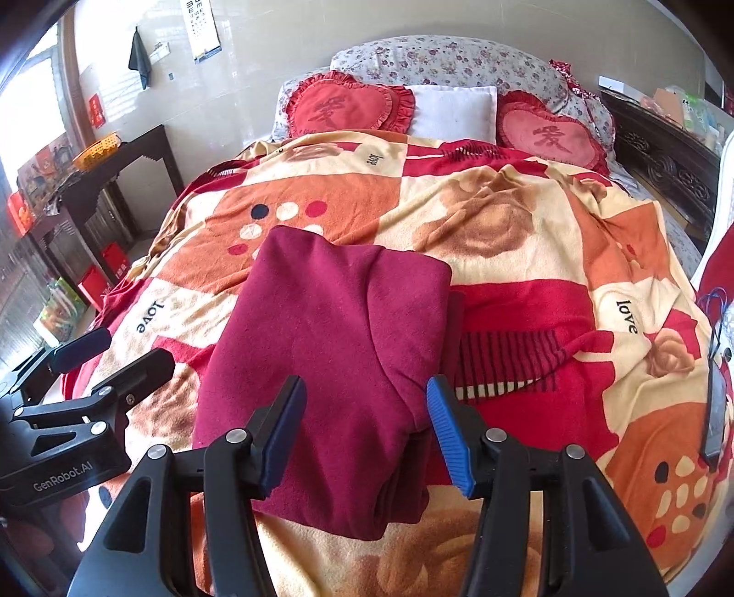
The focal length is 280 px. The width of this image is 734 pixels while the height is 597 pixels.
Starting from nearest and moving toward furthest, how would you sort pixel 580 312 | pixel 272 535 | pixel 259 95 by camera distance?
pixel 272 535 < pixel 580 312 < pixel 259 95

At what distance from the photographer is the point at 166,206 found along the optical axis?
5.190 feet

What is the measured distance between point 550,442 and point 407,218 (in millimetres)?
293

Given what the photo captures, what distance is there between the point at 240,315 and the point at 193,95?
1662 millimetres

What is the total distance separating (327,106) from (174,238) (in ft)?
2.041

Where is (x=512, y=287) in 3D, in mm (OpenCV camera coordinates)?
(155, -23, 274)

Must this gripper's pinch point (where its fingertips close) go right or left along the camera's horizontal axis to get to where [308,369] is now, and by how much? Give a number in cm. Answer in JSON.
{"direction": "left", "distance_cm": 4.3}

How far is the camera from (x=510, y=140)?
69.4 cm

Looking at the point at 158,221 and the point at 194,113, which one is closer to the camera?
the point at 194,113

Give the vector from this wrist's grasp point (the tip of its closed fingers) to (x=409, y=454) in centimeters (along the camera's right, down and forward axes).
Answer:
(2.5, 5.4, 2.9)

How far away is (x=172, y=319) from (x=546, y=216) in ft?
1.690

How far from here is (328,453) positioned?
0.503ft

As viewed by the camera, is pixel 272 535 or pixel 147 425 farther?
pixel 147 425

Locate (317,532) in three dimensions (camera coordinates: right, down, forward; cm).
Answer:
(-3.7, 16.3, 15.7)

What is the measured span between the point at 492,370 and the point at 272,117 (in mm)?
1494

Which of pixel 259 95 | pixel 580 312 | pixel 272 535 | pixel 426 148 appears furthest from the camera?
pixel 259 95

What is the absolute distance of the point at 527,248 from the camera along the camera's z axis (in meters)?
0.289

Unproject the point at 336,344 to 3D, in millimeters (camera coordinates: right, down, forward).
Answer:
(-22, 25, 202)

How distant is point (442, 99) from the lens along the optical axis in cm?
65.9

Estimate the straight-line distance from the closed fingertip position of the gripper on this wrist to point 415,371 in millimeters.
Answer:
56

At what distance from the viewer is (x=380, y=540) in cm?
15.0

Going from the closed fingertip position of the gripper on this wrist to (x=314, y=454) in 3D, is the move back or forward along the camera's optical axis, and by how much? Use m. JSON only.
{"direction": "forward", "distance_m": 0.025}

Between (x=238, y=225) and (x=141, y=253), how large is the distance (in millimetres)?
1921

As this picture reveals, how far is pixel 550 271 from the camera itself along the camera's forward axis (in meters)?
0.271

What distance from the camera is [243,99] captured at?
1.057 metres

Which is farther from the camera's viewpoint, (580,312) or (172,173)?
(172,173)

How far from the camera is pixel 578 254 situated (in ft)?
0.967
